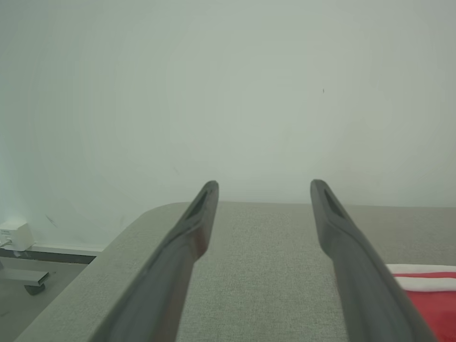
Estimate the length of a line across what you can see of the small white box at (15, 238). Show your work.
Physical size ≈ 11.2 cm
Edge pixels: (9, 221), (21, 251)
Apparent size = √((21 - 9)² + (251 - 221)²) = 32 px
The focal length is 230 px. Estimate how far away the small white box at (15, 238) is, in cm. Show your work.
Distance from the camera = focal length · physical size / apparent size = 230 · 11.2 / 32 = 80.5 cm
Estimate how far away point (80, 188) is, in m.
0.726
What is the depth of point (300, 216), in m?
0.468
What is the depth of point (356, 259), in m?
0.070
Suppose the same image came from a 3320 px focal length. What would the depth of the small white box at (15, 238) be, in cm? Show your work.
Distance from the camera = focal length · physical size / apparent size = 3320 · 11.2 / 32 = 1162.0 cm
